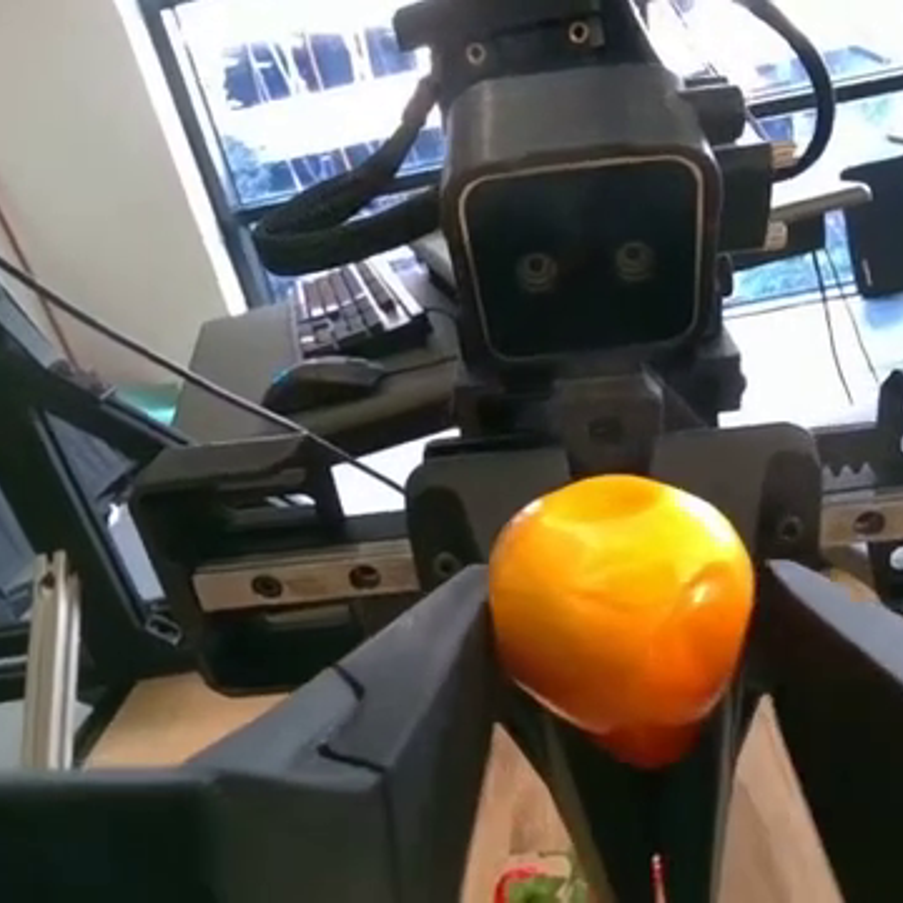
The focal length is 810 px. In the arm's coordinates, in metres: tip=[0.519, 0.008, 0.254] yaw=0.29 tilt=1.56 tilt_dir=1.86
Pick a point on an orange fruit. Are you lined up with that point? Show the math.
Orange fruit: pixel (618, 563)
Going straight down, the gripper lands at: (643, 587)
Gap right in the image ≈ -0.002 m
Gap up in the image ≈ -0.016 m (as if seen from straight overhead; perspective puts the point's pixel above the landing spot)
Image right, in the arm's axes = (cos(yaw), sin(yaw)) = (cos(0.29), sin(0.29)) = (0.958, 0.286)
Image up, in the arm's axes = (-sin(yaw), cos(yaw)) = (-0.286, 0.958)
Move = gap right · image right + gap up · image up = -0.002 · (0.958, 0.286) + (-0.016) · (-0.286, 0.958) = (0.003, -0.016) m
Goal = tip + move = (0.519, 0.008) + (0.003, -0.016) = (0.522, -0.008) m
Length of the move = √(0.003² + (-0.016)²) = 0.016 m
Lined up (within 0.02 m)? 0.016 < 0.02, so yes
